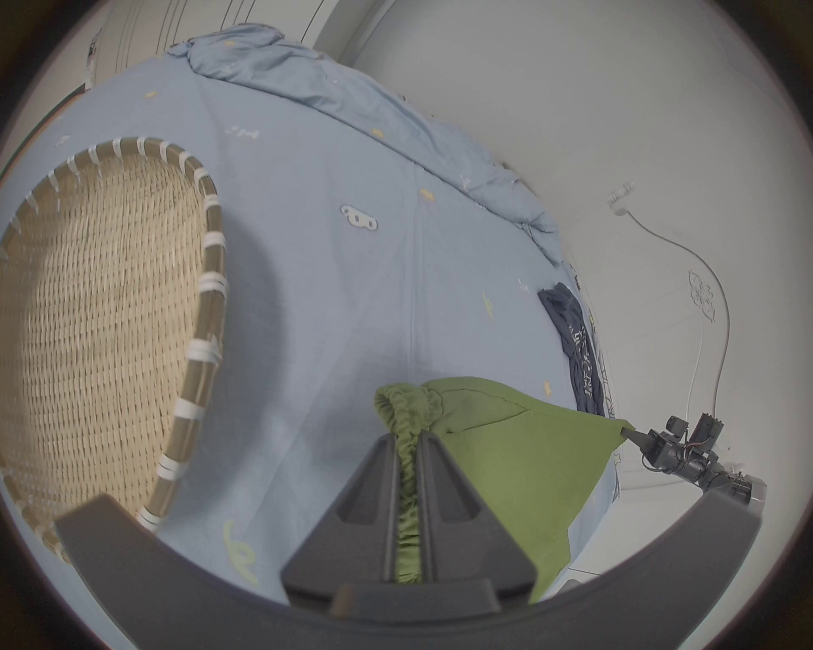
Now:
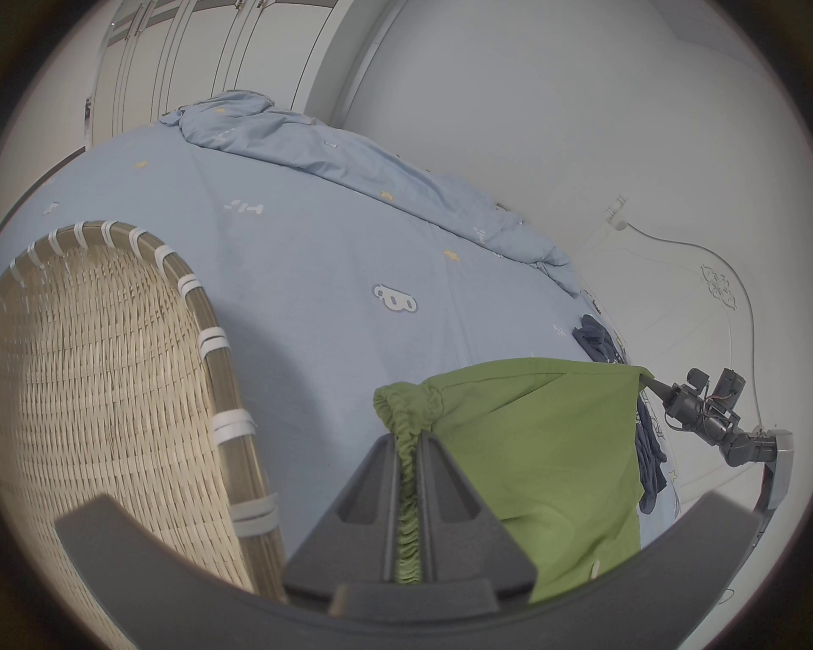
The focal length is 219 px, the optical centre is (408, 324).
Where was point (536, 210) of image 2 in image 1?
[542, 178]
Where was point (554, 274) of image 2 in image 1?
[539, 238]
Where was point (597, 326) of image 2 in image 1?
[568, 295]
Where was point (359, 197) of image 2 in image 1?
[350, 131]
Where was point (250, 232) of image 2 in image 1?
[245, 153]
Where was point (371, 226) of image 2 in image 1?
[354, 158]
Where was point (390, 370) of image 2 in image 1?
[340, 267]
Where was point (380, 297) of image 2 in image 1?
[345, 214]
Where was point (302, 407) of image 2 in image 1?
[264, 279]
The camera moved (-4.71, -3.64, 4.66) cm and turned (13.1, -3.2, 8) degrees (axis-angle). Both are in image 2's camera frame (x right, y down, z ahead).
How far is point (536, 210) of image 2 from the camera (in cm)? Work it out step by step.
Same point in image 1: (542, 178)
Lens distortion: too large to triangulate
Depth ≈ 141.2 cm
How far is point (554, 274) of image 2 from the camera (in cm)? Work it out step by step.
Same point in image 1: (539, 238)
Lens distortion: too large to triangulate
Depth ≈ 71.3 cm
